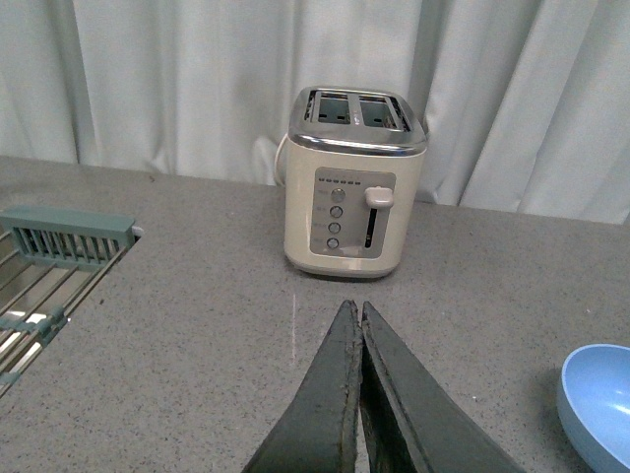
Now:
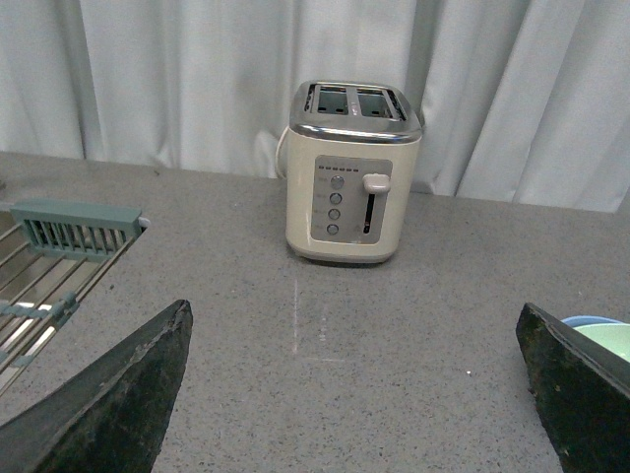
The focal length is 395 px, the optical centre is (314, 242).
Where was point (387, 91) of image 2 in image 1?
[390, 98]
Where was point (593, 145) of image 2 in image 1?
[601, 155]
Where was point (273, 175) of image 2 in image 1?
[271, 182]
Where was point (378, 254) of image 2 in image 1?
[380, 269]
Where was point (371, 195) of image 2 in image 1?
[373, 209]
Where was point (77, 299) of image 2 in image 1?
[65, 312]
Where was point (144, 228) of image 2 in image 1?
[137, 237]
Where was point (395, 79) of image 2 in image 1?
[398, 84]
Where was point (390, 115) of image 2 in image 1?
[393, 124]
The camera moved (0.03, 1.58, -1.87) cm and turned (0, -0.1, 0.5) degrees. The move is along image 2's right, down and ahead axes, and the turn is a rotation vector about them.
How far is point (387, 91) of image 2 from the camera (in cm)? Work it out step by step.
Match in image 1: (390, 98)
Lens distortion: small
With the camera's turn undone = (390, 98) rotated by (0, 0.1, -0.5) degrees = (389, 97)
Disparity in y = 97 - 91 = 6 px, too small to triangulate
Depth by eye ≈ 56.0 cm
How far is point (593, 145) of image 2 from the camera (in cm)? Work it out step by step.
Match in image 1: (601, 155)
Lens distortion: small
With the camera's turn undone = (601, 155) rotated by (0, 0.1, -0.5) degrees = (601, 152)
Disparity in x = 601 - 593 = 8 px, too small to triangulate
Depth by eye ≈ 62.6 cm
